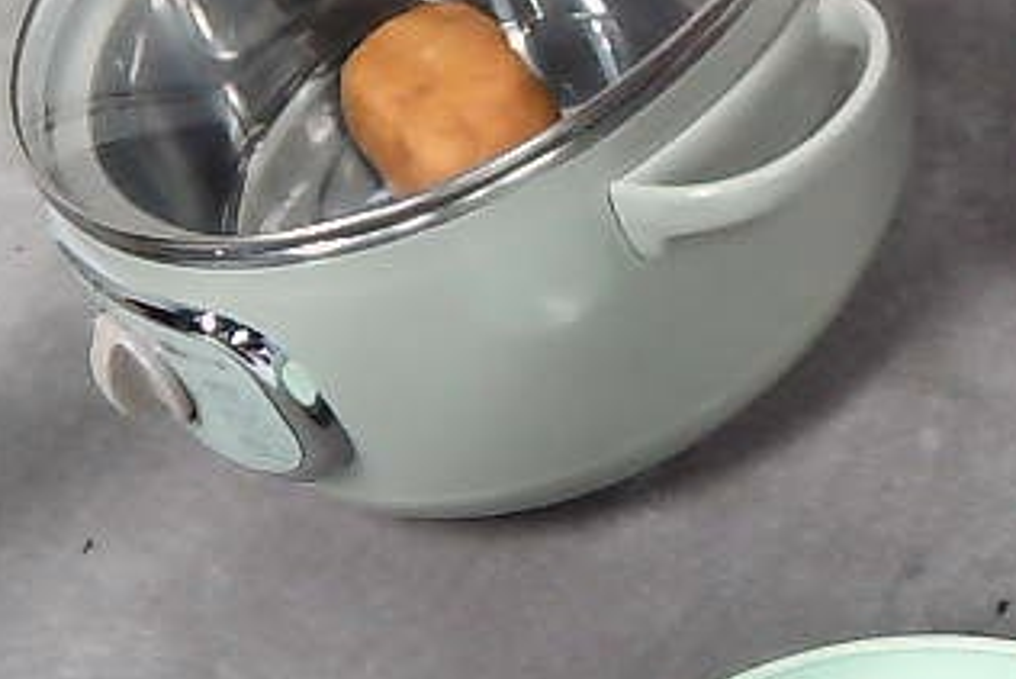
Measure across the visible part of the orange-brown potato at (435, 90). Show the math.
Real size ≈ 5.6 cm
Endpoints: (352, 136), (513, 49)
Size in pixels = √((513 - 352)² + (136 - 49)²) = 183 px
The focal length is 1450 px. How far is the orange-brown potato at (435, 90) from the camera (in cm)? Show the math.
Distance from the camera = focal length · real size / size in pixels = 1450 · 5.6 / 183 = 44.4 cm
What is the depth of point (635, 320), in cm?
35.9
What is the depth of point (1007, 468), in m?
0.388
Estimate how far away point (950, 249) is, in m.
0.434
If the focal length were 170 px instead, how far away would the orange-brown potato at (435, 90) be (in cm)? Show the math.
Distance from the camera = focal length · real size / size in pixels = 170 · 5.6 / 183 = 5.2 cm
